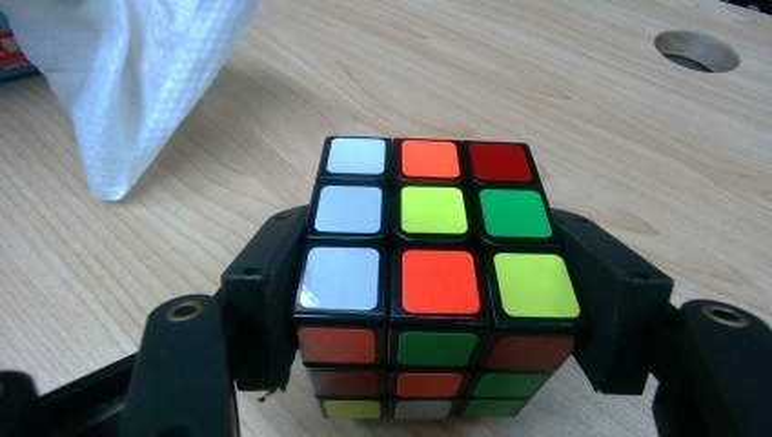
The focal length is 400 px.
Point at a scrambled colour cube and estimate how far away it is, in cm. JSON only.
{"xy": [437, 210], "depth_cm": 7.9}
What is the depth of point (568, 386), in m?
0.130
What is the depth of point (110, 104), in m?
0.161
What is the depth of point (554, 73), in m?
0.236
